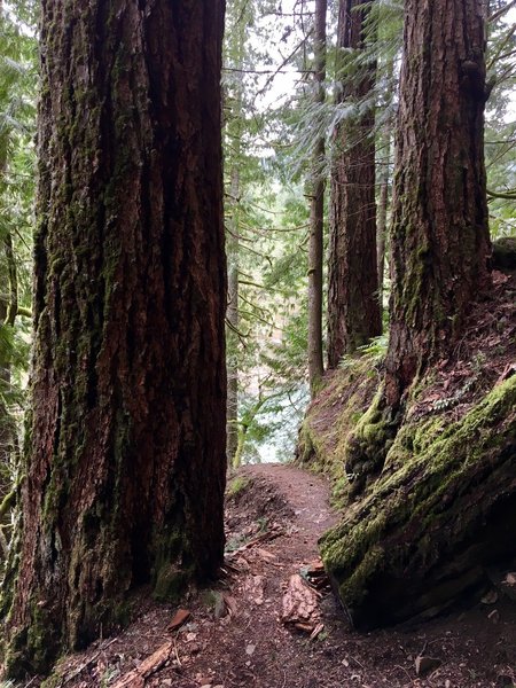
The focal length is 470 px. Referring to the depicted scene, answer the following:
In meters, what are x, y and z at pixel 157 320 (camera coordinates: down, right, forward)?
(-0.12, -0.53, 2.49)

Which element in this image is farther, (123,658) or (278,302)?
(278,302)

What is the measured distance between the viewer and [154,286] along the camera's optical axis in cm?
248

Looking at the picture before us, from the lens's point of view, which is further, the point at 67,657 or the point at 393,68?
the point at 393,68

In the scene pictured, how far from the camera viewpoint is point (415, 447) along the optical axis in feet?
9.93

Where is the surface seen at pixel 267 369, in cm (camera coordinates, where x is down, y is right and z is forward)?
(75, 28, 1370)

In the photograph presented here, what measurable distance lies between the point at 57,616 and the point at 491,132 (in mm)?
8523

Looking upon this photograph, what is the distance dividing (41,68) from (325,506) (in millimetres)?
4186

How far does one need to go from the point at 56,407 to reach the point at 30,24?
5.37 m

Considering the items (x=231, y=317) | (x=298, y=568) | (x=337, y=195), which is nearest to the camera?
(x=298, y=568)

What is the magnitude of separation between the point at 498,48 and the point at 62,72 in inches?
162

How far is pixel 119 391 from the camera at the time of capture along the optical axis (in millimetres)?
2426

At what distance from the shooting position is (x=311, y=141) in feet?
20.0

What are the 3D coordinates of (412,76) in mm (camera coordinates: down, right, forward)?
(-2205, 1270, 3871)

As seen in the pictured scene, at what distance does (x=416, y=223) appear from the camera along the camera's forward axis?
3760 mm

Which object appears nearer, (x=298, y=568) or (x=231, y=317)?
(x=298, y=568)

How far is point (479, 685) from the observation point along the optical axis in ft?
5.80

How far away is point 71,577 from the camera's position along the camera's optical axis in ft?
7.76

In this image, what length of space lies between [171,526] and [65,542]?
1.74 ft

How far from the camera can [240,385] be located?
522 inches

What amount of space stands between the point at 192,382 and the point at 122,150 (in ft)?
4.16

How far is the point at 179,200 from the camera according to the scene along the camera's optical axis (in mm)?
2525

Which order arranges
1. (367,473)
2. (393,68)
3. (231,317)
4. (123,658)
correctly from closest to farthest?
1. (123,658)
2. (367,473)
3. (393,68)
4. (231,317)
